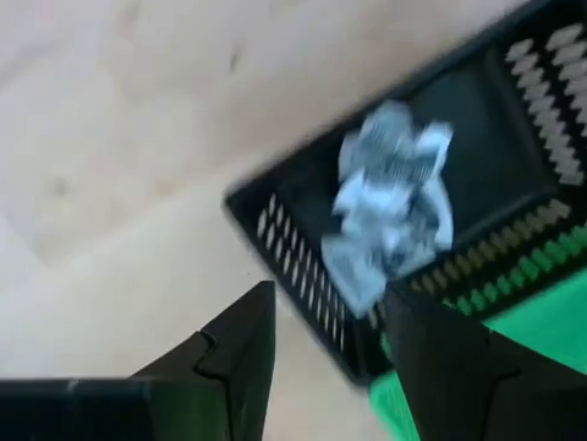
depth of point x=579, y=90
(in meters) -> 0.159
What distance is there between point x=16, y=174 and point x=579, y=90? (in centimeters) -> 26.0
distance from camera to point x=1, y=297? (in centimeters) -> 21.8
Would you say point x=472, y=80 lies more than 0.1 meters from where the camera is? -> Yes.
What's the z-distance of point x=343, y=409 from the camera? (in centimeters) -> 24.3
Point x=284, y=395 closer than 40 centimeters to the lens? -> Yes.
